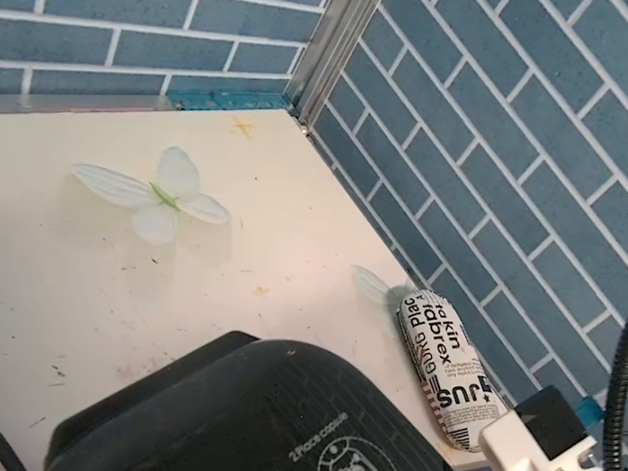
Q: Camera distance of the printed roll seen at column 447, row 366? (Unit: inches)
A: 18.7 inches
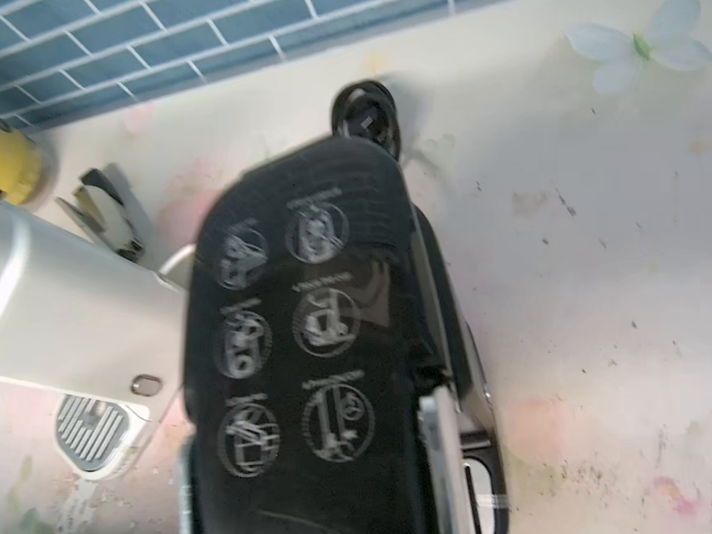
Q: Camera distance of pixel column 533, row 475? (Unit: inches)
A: 12.3 inches
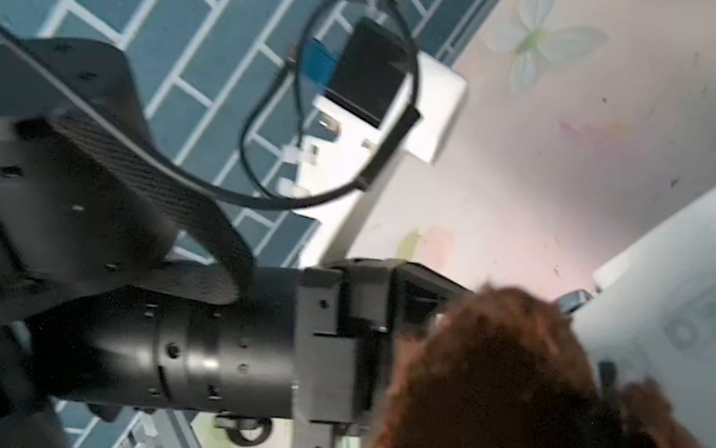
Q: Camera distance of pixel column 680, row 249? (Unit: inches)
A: 5.9 inches
